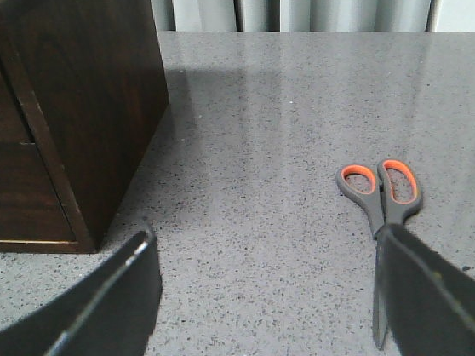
**Do you need to move left to be aligned with the scissors?**
no

**Lateral shift needed to align the end effector with the drawer at (29, 215)?**
With respect to the gripper tips, the lateral displacement of the drawer at (29, 215) is 18.1 centimeters to the left.

**Depth estimate for the scissors, please.**
The distance from the camera to the scissors comes out to 37.4 centimeters.

